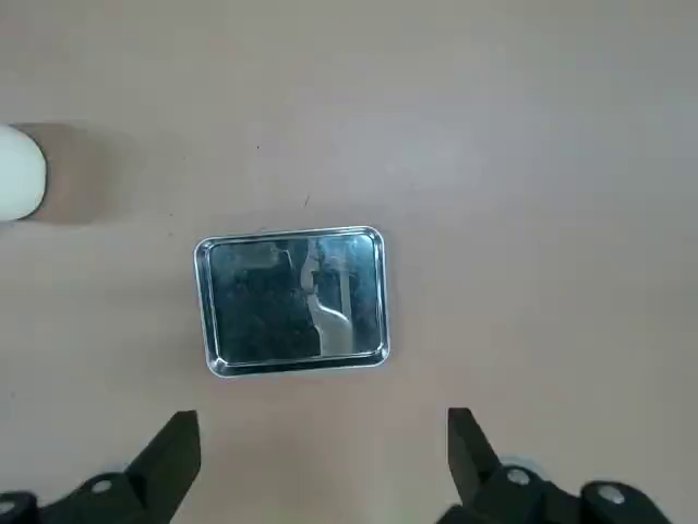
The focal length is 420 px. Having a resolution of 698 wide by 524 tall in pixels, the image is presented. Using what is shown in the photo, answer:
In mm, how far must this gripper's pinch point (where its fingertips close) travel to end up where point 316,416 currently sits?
519

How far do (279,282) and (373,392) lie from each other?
0.219m

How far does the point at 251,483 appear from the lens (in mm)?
653

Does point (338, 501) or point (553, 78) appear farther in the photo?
point (338, 501)

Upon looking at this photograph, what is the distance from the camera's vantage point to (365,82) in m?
0.580

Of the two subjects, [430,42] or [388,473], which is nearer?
[430,42]

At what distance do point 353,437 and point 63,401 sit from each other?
44.0cm

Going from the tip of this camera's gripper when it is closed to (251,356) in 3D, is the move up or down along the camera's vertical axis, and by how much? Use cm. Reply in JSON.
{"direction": "down", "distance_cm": 8.2}

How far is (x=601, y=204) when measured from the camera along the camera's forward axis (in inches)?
23.95

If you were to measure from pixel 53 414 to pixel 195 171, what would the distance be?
0.425m

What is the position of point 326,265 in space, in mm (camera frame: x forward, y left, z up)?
(605, 34, -3)

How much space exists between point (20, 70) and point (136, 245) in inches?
10.83

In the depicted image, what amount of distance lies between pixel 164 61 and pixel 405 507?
2.457 feet

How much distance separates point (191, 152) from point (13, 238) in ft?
0.932

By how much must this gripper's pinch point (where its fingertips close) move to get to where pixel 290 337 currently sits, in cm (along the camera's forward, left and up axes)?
(46.3, 7.9, -5.4)

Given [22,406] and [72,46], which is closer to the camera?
[72,46]

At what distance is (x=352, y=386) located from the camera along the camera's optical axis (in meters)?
0.637

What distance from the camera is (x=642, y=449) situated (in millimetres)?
660

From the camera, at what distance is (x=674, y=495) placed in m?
0.671

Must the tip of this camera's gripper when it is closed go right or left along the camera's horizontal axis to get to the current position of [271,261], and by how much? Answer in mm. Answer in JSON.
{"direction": "left", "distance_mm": 104}

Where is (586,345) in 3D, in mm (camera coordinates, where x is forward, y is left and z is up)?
(636, -357, -124)

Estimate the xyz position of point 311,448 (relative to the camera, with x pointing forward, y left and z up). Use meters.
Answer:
(0.648, 0.060, -0.284)

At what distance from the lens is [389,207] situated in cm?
60.3

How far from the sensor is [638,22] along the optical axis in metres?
0.578

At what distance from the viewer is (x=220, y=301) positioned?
60.9 centimetres
